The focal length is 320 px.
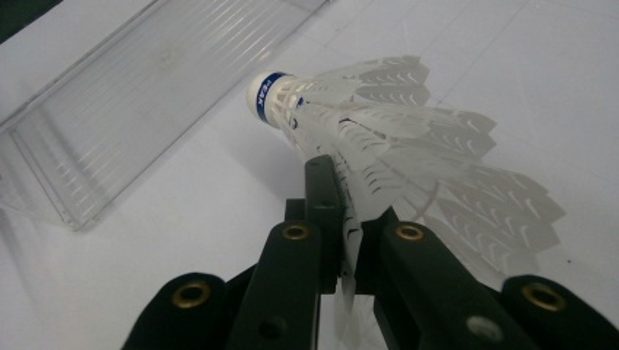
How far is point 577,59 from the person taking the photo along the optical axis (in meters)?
0.177

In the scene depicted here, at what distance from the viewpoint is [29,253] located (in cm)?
19.8

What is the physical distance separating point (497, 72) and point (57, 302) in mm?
285

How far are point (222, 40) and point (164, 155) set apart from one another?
10.4 centimetres

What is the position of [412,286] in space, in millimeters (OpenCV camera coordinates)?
(19, 21, 58)

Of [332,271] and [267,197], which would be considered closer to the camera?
[332,271]

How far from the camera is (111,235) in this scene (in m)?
0.190

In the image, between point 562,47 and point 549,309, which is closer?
point 549,309

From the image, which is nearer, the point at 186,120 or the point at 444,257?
the point at 444,257

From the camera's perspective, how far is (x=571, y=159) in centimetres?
15.3

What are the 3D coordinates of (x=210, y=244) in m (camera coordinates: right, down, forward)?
(-0.054, 0.038, 0.174)

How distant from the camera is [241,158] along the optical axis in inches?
7.69

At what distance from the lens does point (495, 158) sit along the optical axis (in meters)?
0.161

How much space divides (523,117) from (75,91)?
1.063 ft

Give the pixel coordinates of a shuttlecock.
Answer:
[380, 146]

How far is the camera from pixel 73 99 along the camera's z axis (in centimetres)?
25.6

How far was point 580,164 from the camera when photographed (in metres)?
0.151

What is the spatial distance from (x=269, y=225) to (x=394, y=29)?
6.17 inches
